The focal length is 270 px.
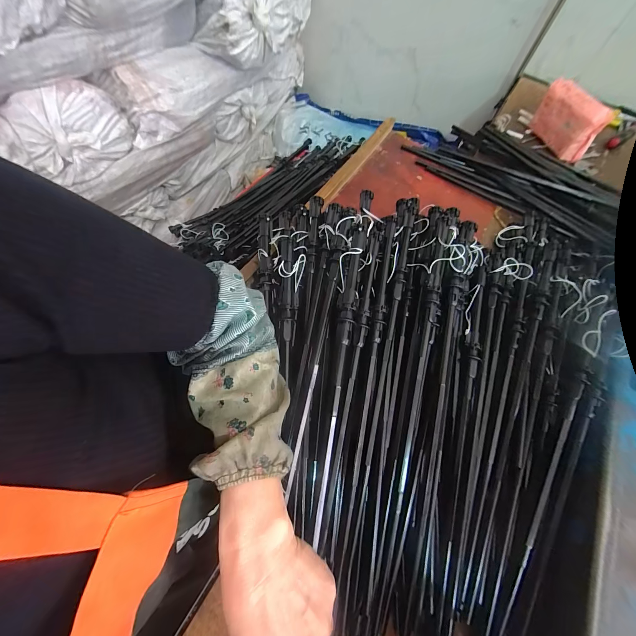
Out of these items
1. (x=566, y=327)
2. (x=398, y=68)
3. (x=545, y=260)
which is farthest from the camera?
(x=398, y=68)

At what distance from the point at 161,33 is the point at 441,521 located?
123.9 centimetres

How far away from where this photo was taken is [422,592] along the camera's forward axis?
0.931 feet

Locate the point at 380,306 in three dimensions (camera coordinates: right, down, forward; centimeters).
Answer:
(8.1, -1.5, 35.4)

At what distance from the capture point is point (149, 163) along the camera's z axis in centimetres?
81.4

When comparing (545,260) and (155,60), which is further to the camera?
(155,60)

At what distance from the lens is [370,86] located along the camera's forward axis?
4.258 feet

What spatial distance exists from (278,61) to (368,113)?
0.506 m

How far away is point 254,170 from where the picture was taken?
1.307 metres

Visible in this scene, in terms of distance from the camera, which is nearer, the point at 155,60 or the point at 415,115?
the point at 155,60

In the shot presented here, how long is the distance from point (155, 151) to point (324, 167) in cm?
51.3

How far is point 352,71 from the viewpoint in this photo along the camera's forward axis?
1282 millimetres

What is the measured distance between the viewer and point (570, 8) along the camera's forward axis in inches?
29.73

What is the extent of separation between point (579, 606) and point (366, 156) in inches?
27.36

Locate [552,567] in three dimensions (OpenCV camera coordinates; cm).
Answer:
(23.9, 25.5, 27.7)

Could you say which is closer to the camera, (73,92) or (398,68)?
(73,92)

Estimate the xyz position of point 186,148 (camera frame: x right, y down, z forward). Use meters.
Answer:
(-0.452, -0.583, 0.932)

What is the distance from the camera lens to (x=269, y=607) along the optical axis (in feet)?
0.606

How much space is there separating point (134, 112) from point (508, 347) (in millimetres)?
1050

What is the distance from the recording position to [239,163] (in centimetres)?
120.1

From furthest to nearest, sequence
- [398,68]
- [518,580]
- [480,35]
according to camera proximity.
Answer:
[398,68] > [480,35] > [518,580]

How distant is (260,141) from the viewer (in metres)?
1.270

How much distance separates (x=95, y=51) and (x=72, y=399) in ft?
2.981
